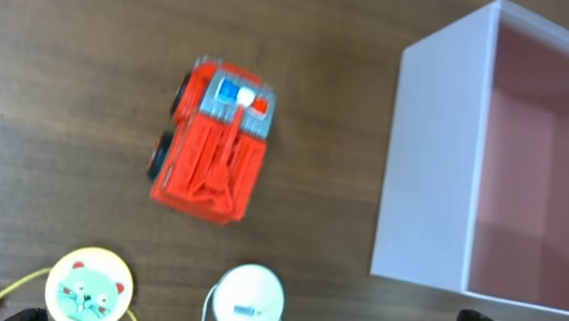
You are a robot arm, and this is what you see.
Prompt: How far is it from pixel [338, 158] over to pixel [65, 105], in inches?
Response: Looks like 8 inches.

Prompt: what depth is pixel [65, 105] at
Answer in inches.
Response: 10 inches.

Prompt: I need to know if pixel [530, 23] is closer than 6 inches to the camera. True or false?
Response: False

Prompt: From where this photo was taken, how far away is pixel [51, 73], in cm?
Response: Somewhere near 26 centimeters.

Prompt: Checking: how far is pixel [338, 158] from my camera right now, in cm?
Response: Roughly 33 centimeters from the viewpoint.

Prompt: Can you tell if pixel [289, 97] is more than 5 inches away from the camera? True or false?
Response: True

